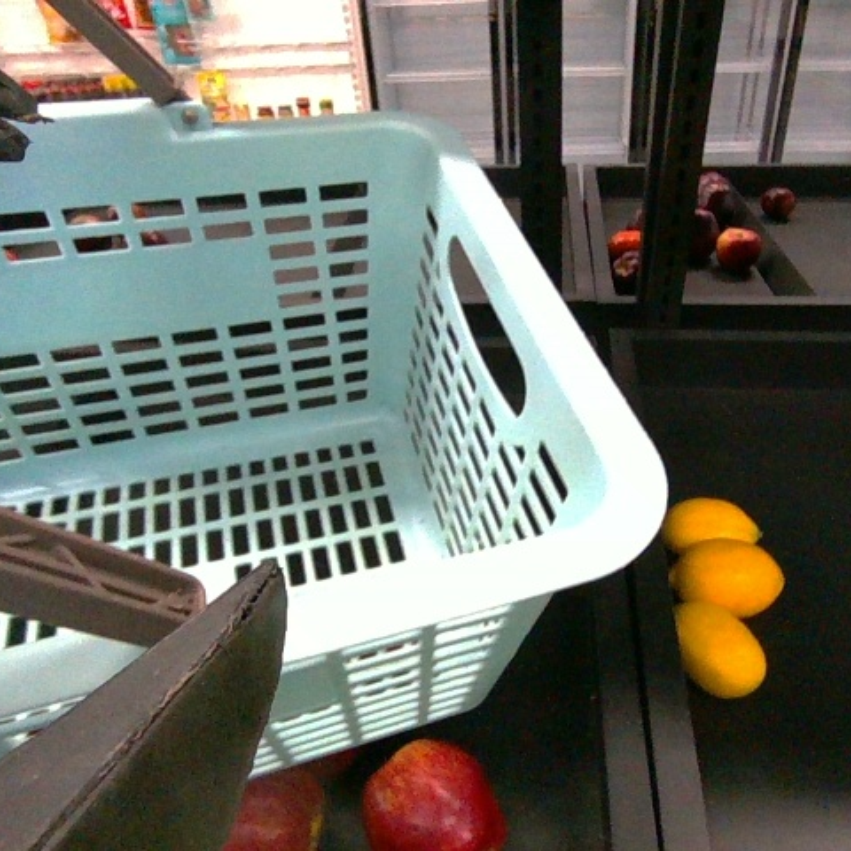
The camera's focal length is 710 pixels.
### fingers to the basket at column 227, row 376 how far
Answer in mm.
Roughly 367 millimetres.

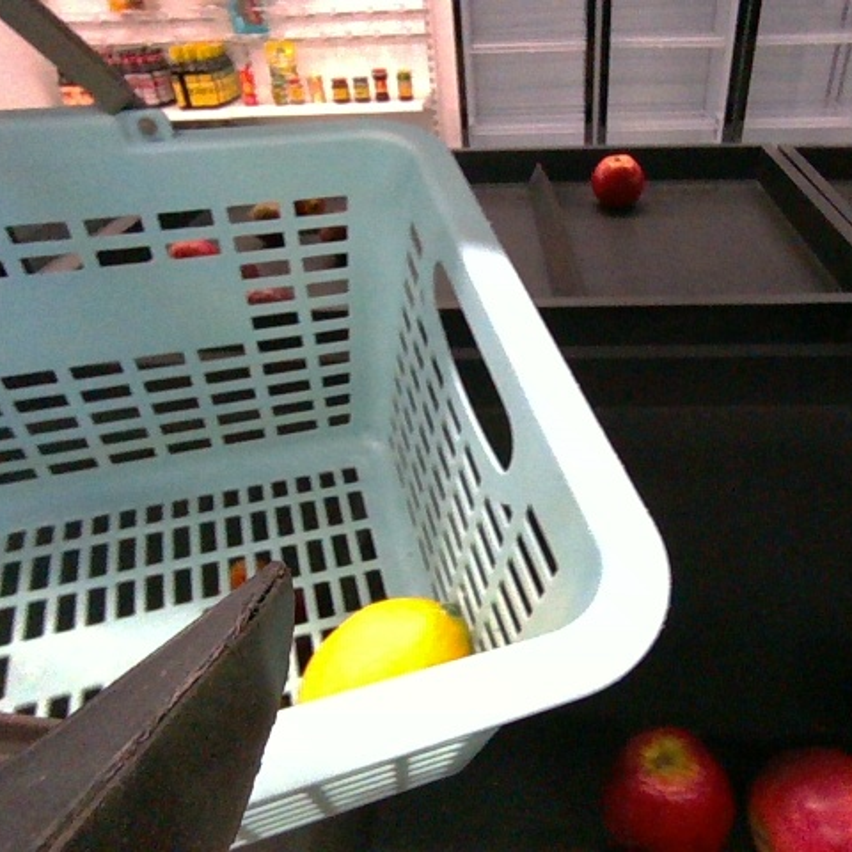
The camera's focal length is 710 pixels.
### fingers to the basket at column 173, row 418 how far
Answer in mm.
Roughly 346 millimetres.

